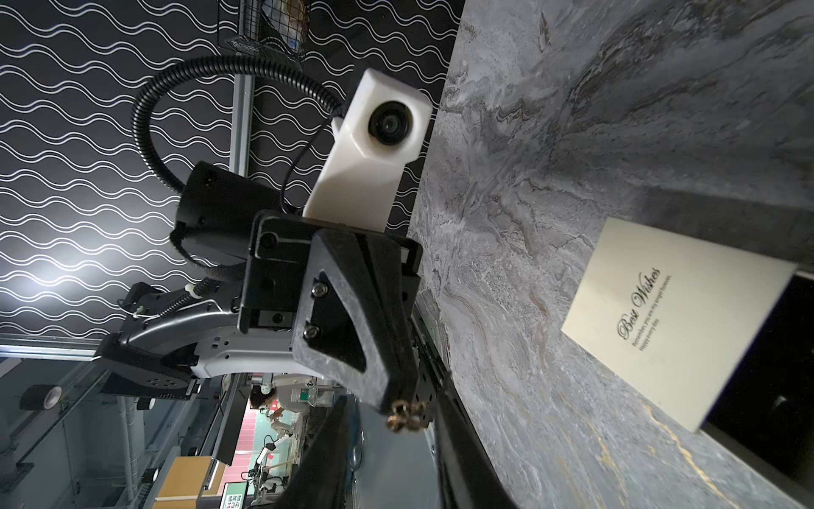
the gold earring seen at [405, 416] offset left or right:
right: 3 millimetres
